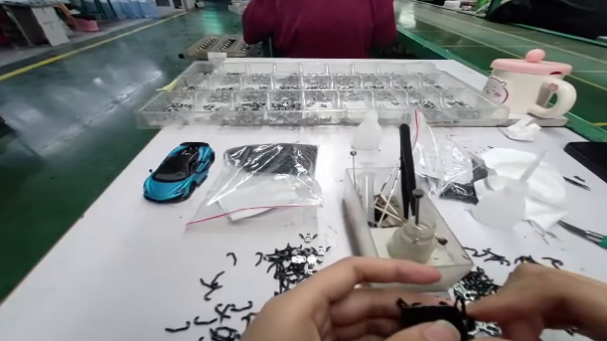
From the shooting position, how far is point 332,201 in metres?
0.31

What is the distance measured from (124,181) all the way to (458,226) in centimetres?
33.6

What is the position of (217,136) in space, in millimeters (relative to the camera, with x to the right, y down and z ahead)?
(-114, -60, 426)

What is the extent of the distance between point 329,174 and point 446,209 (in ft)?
0.42

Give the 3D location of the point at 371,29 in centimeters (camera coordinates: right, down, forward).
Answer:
(23.6, -64.2, 105.1)

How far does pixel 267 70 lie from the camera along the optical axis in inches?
25.10

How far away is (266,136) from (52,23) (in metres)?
4.60

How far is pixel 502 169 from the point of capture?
0.962ft

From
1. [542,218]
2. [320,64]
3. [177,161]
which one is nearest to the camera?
[542,218]

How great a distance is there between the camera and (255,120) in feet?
1.46

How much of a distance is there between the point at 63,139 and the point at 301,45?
5.256 feet

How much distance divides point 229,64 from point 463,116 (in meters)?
0.49

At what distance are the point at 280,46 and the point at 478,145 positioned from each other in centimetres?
96.3

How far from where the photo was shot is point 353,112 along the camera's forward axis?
44.8 centimetres

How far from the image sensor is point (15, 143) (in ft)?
6.32

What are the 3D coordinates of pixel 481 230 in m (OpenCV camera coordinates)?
(0.159, 0.070, 0.276)

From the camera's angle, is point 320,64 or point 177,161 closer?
point 177,161

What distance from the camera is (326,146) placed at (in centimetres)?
40.5

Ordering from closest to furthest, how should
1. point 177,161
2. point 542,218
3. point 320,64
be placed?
point 542,218 → point 177,161 → point 320,64

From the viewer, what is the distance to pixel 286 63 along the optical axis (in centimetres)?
65.4

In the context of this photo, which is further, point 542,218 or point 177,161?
point 177,161

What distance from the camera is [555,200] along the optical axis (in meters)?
0.29
